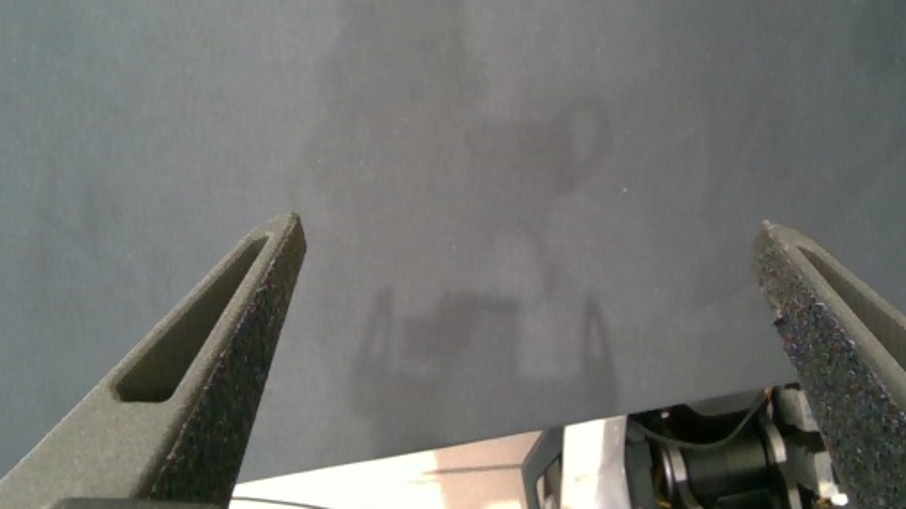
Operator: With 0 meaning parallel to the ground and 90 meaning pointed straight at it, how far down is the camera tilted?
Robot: Around 88 degrees.
